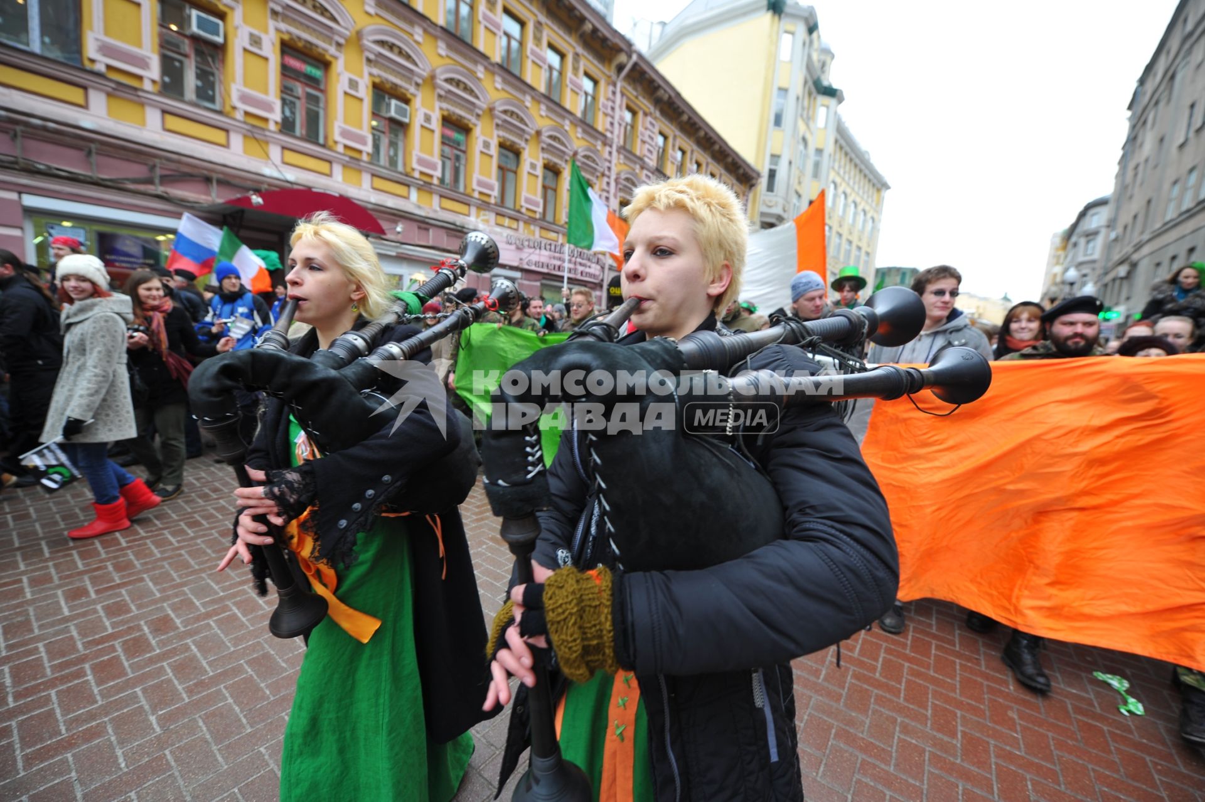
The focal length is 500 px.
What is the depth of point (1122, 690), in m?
3.12
